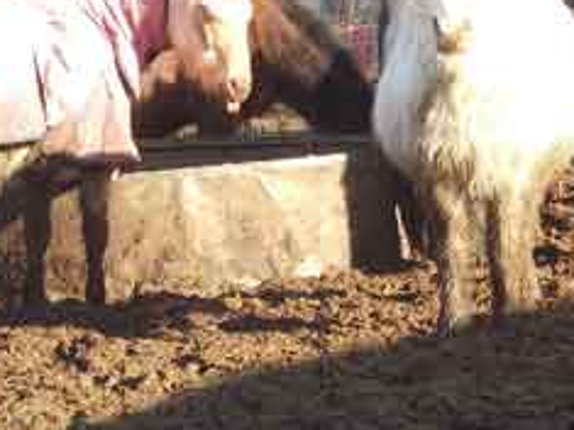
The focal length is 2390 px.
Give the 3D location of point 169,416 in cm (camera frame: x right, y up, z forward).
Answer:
(-39, -68, 811)

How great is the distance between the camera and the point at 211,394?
27.4 feet

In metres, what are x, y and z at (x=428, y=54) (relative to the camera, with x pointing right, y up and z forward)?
(0.54, 0.61, 9.03)

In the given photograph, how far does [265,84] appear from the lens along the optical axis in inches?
436

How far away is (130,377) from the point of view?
8.70m

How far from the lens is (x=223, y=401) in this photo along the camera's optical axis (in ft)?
27.0

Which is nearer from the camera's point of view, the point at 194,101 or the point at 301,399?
the point at 301,399

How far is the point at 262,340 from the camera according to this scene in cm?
926

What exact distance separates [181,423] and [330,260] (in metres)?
2.73

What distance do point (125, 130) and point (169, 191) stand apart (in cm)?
38

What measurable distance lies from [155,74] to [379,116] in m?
1.70

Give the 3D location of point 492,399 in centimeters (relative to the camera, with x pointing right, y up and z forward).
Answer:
(68, -62, 797)

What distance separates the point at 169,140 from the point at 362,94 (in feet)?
3.18

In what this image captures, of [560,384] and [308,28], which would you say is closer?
[560,384]

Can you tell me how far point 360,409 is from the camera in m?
7.97

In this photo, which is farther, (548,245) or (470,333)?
(548,245)

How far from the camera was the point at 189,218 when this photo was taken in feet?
34.0

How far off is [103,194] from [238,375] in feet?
5.69

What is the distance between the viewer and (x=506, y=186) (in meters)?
9.10

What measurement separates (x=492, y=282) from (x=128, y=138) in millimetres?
1767

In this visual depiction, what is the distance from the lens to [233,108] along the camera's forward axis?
10.8m
